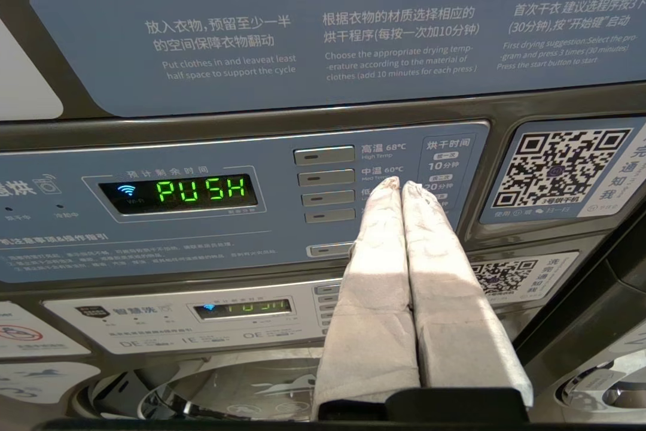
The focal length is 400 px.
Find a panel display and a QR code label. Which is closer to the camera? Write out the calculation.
Panel display: pixel (203, 192), depth: about 19.4 cm
QR code label: pixel (520, 279), depth: about 34.2 cm
Depths: 19.4 < 34.2
Answer: panel display
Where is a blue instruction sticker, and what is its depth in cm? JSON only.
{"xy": [168, 57], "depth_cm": 13.9}
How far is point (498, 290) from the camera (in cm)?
35.5
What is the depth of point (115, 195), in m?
0.188
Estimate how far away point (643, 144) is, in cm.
22.0
